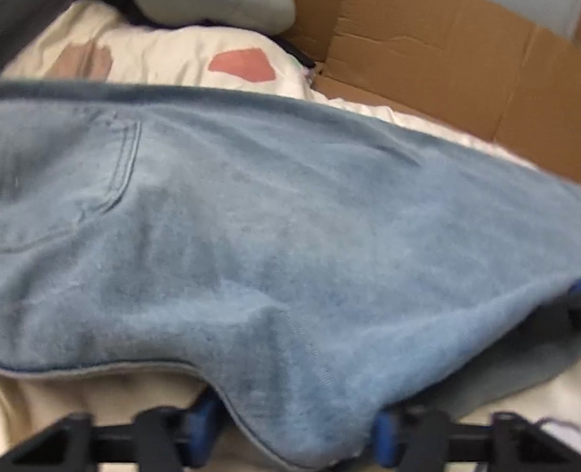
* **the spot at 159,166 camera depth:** 0.212 metres
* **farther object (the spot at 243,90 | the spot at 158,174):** the spot at 243,90
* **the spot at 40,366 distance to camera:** 0.110 metres
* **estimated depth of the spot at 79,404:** 0.127 metres
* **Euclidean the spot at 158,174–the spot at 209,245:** 0.050 metres
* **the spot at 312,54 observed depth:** 0.695 metres
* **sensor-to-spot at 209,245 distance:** 0.195 metres
